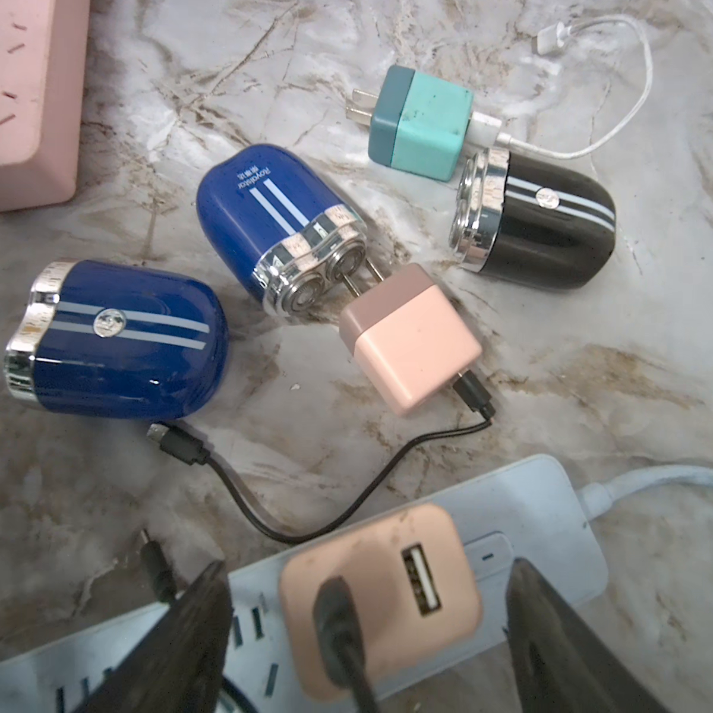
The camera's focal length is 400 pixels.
Q1. how far the pale power strip at (536, 513) from gripper fingers
(Unit: millimeters)
A1. 67 mm

